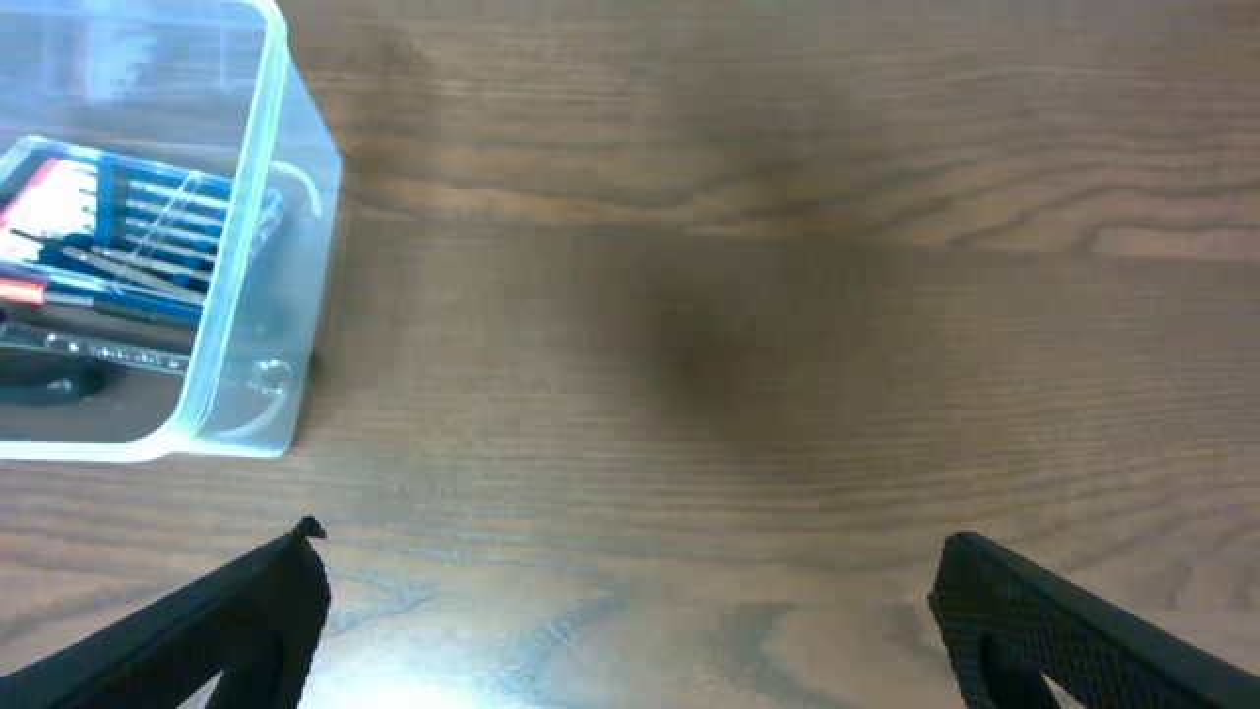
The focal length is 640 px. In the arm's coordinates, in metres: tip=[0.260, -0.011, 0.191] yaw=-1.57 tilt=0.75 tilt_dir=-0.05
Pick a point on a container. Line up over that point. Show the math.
Container: pixel (146, 79)
Spot straight below the gripper: (604, 571)
Error right in the image ≈ -0.226 m
Error up in the image ≈ 0.222 m
Image right, in the arm's axes = (cos(yaw), sin(yaw)) = (cos(-1.57), sin(-1.57)) = (0.001, -1.000)
Image up, in the arm's axes = (-sin(yaw), cos(yaw)) = (1.000, 0.001)
Move = error right * image right + error up * image up = -0.226 * (0.001, -1.000) + 0.222 * (1.000, 0.001) = (0.222, 0.226) m
New position = tip + move = (0.260, -0.011) + (0.222, 0.226) = (0.482, 0.215) m
Length of the move = sqrt(0.222^2 + 0.226^2) = 0.317 m
Lined up to begin with (within 0.02 m)? 0.317 >= 0.02, so no
